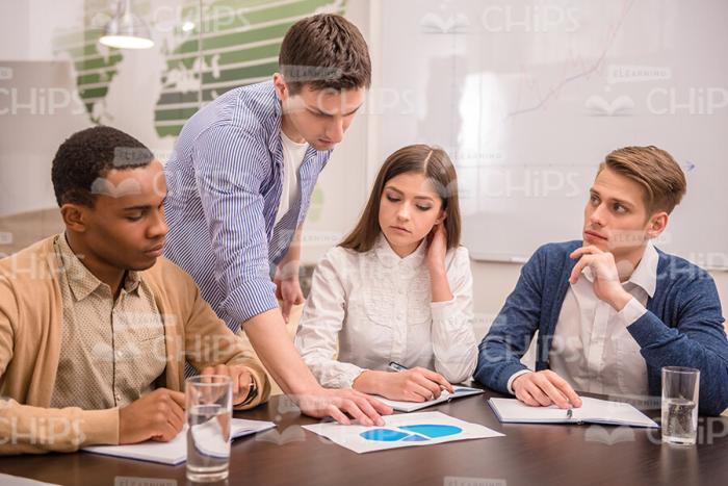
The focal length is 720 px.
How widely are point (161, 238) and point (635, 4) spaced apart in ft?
7.32

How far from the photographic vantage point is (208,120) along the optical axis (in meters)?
1.55

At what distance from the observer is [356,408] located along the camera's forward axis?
1.24 m

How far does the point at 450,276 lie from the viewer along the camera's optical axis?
1.87 m

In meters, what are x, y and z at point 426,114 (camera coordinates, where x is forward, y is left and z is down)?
(3.07, -0.27, -0.55)

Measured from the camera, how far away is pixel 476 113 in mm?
3023

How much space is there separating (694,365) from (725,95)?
155cm

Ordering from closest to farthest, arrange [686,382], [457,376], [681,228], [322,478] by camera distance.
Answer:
1. [322,478]
2. [686,382]
3. [457,376]
4. [681,228]

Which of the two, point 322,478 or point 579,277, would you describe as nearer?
point 322,478

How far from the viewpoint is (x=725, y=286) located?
265 centimetres

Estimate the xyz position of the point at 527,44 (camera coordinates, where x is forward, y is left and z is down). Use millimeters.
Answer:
(2938, -667, -809)

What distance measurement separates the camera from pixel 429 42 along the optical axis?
3027 millimetres

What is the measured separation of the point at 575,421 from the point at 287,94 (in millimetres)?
897

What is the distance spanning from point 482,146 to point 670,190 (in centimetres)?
132

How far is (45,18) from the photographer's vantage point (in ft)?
7.32

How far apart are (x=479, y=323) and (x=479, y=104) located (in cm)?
92

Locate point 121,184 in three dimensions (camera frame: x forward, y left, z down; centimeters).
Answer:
(129, 44, -10)

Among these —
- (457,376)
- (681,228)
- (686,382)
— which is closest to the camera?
(686,382)

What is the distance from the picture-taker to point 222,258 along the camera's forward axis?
4.64 feet

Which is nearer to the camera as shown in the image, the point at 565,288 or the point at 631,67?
the point at 565,288

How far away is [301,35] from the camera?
1.57 metres

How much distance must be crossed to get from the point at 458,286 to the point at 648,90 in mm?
1435

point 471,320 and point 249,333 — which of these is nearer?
point 249,333
